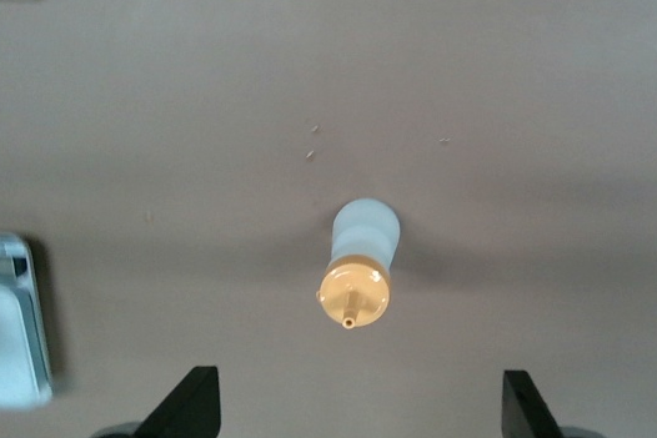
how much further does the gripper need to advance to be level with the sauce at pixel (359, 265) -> 20.8 cm
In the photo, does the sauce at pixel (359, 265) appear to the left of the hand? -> Yep
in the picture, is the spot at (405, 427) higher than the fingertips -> Nope
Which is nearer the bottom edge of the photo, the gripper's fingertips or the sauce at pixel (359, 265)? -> The gripper's fingertips
